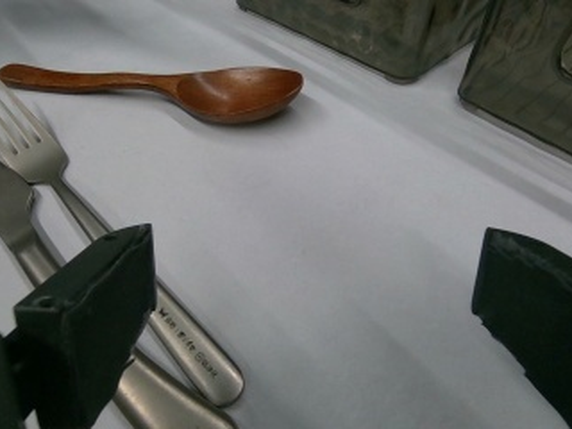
How far does the camera sit from the steel fork seen at x=31, y=161, in mm?
Answer: Approx. 178 millimeters
Please identify which of the spot at pixel x=478, y=310 and the spot at pixel x=317, y=349 is nearest the camera.
Answer: The spot at pixel x=478, y=310
What depth would a depth sensor at the camera report for the spot at pixel x=395, y=385, in mm?
Answer: Approx. 114 millimeters
